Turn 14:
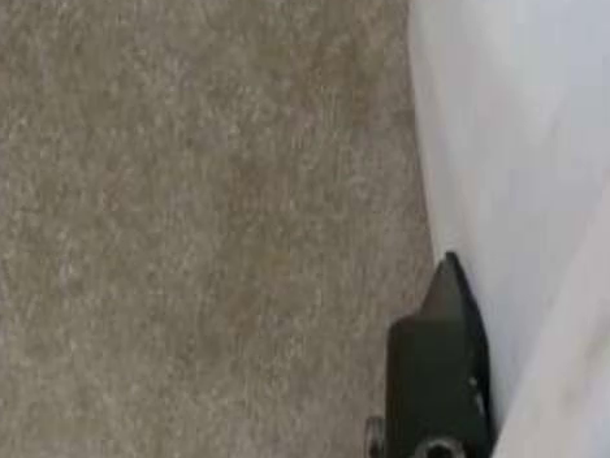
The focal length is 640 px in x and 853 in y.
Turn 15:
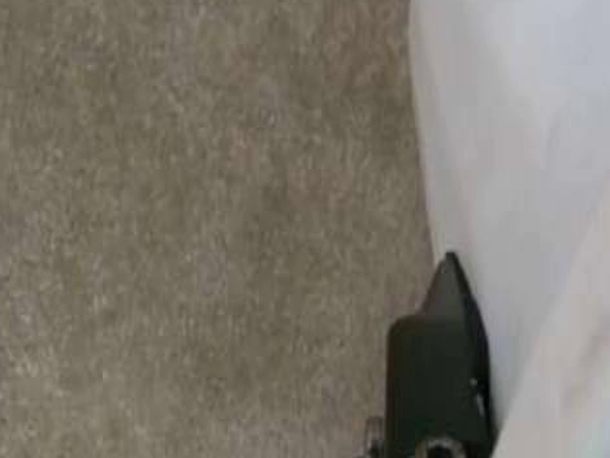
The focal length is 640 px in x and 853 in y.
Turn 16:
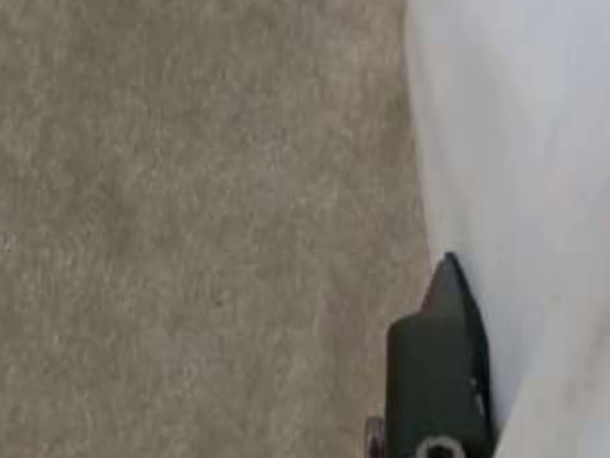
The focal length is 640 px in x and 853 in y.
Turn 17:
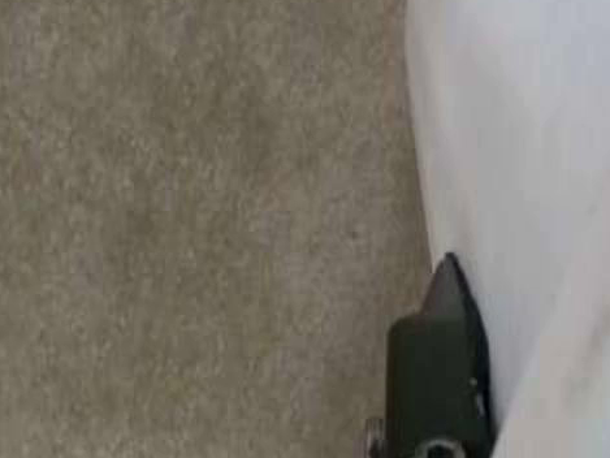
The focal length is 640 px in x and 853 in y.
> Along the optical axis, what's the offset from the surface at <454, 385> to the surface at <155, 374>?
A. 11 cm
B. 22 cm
B. 22 cm
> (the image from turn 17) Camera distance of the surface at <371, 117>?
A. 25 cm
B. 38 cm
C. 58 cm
B. 38 cm
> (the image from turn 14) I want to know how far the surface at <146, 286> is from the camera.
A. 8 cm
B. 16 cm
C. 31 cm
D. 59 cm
C. 31 cm
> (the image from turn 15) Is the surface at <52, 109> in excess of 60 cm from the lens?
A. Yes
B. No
B. No
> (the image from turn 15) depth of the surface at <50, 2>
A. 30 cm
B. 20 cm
A. 30 cm
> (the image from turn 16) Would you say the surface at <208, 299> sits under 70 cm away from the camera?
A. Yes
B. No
A. Yes
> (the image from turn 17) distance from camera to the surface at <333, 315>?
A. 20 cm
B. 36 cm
B. 36 cm
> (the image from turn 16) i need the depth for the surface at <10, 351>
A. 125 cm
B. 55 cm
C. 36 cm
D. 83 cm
C. 36 cm
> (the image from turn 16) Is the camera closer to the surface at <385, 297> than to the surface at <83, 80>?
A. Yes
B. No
B. No
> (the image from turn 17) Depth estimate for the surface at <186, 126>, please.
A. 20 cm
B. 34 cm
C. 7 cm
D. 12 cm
B. 34 cm
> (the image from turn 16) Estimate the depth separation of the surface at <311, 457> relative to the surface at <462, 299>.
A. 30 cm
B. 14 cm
A. 30 cm
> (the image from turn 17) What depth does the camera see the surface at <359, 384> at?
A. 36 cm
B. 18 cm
A. 36 cm
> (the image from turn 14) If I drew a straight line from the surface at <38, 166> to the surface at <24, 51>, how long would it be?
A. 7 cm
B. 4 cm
B. 4 cm
